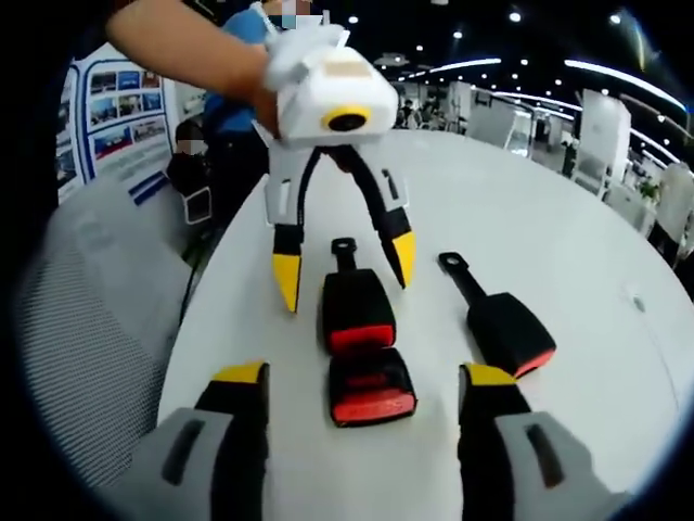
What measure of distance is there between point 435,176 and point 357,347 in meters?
0.46

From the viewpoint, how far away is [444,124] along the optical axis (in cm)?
462.3

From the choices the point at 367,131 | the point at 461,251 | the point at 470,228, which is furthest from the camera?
the point at 470,228

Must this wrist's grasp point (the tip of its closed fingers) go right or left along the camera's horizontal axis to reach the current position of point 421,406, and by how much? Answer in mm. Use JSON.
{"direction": "right", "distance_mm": 39}

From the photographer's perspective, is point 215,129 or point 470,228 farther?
point 215,129

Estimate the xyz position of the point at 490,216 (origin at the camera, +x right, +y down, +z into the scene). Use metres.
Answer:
(0.222, -0.080, 0.325)

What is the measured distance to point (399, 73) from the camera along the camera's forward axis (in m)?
4.51

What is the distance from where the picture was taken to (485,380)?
0.08 meters

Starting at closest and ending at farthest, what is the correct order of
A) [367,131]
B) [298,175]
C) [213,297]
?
[367,131]
[298,175]
[213,297]

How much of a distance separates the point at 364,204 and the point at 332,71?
0.905ft

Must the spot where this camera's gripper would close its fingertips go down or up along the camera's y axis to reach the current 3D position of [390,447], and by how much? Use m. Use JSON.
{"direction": "down", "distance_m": 0.050}

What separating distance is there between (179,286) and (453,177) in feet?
1.86

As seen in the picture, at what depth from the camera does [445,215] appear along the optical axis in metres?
0.33

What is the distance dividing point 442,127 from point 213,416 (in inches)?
243.36

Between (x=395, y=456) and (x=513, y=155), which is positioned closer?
(x=395, y=456)

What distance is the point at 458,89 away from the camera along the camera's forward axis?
418.0cm

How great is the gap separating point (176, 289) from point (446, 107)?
21.442 ft

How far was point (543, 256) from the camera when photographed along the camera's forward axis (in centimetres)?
23.7

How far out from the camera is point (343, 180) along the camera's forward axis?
0.47 meters

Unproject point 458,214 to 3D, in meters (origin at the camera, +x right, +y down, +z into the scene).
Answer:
(0.161, -0.080, 0.330)

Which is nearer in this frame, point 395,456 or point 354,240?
point 395,456

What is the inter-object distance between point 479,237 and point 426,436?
255 millimetres

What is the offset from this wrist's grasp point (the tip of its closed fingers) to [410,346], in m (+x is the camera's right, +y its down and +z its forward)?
(0.038, 0.001, 0.039)

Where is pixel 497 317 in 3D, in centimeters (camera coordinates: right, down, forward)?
(10.6, 3.9, 14.5)

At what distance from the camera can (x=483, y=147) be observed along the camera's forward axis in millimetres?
941

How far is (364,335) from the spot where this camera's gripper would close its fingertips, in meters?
0.03

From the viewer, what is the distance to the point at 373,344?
0.15m
